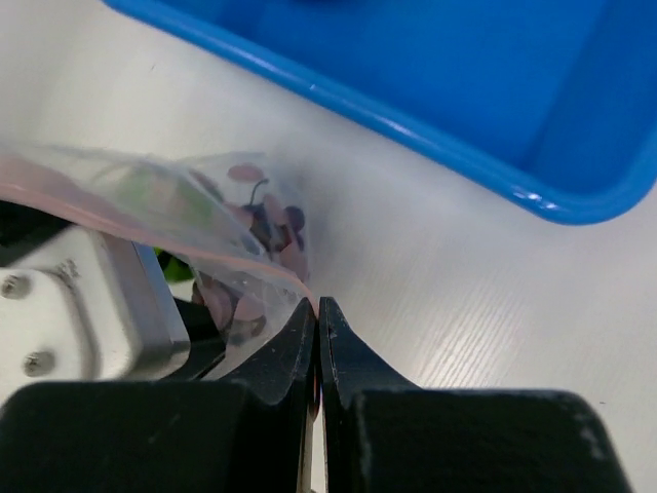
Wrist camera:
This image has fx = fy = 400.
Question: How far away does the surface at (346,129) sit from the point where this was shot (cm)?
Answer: 36.8 cm

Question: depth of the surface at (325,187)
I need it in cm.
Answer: 36.9 cm

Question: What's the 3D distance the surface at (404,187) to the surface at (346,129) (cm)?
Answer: 7.5 cm

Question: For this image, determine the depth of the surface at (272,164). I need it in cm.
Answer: 37.6 cm

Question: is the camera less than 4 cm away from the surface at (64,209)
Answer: Nope

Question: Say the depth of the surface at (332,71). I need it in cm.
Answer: 36.8 cm

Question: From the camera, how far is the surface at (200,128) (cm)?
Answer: 38.9 cm

